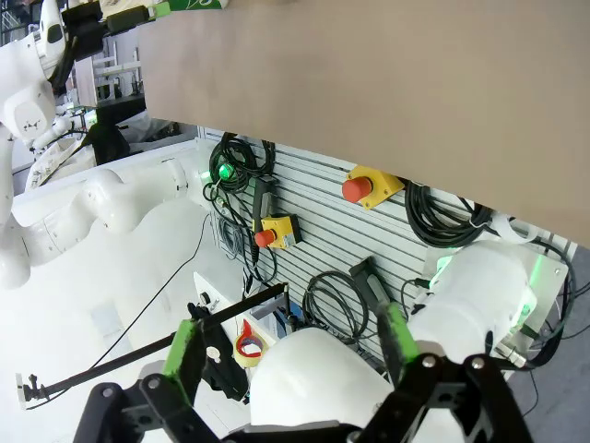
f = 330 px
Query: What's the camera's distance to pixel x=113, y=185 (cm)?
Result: 76.1 centimeters
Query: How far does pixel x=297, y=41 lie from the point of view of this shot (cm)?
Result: 43.4 centimeters
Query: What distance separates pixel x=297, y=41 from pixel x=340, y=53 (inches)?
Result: 3.2 inches
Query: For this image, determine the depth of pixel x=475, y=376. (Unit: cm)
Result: 9.2 centimeters
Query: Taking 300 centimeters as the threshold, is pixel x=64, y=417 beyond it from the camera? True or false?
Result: false
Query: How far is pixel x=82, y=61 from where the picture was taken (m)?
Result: 2.495 meters
